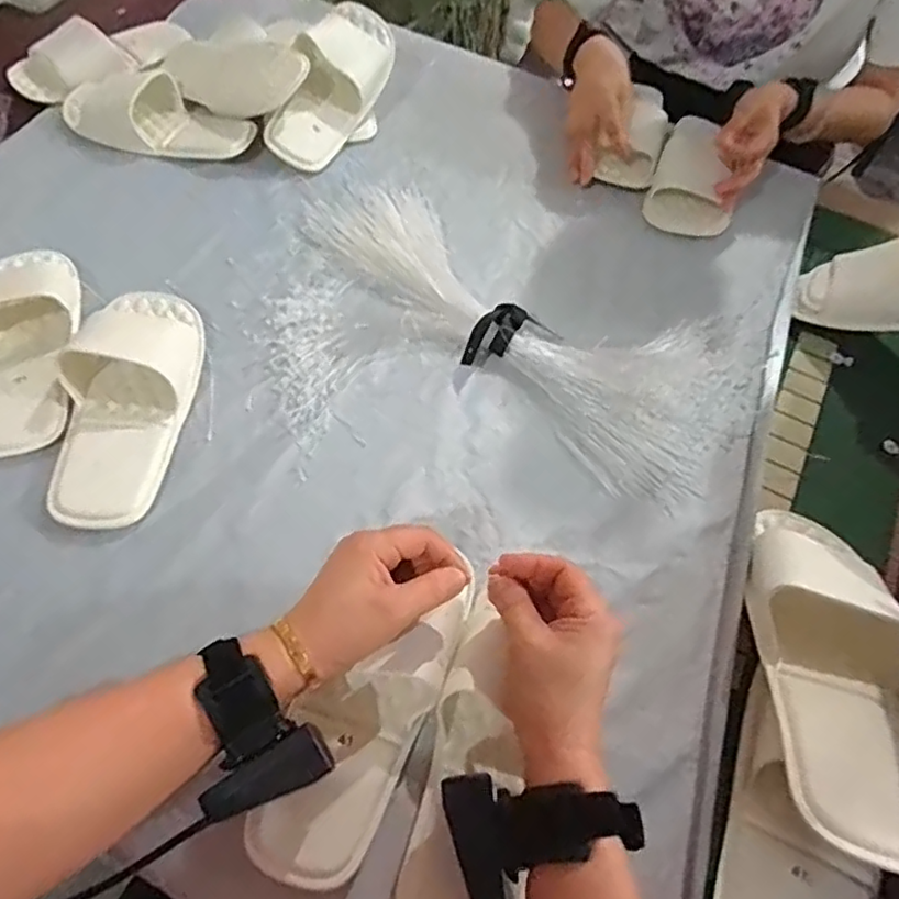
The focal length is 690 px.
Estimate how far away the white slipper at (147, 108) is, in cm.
78.8
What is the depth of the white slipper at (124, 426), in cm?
57.0
